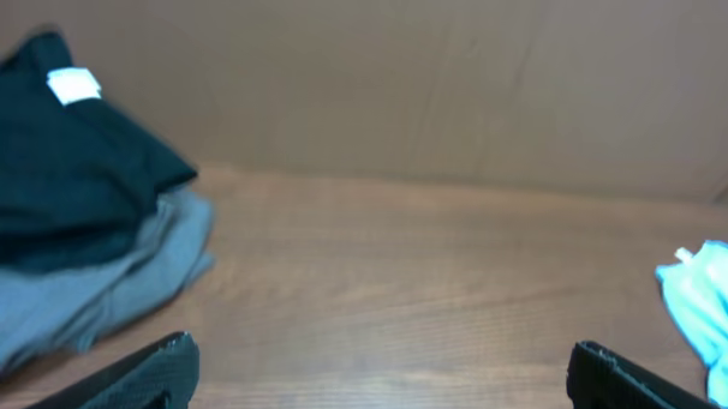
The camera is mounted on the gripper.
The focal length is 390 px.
Q: Would the horizontal pixel coordinate of the centre be smaller than that of the fabric at (65, 306)?
1: no
2: yes
A: 1
Q: Should someone behind the camera, looking the same way, grab the small white tag at (73, 84) with their right or left hand if they want to reach across their body?
1: left
2: right
A: 2
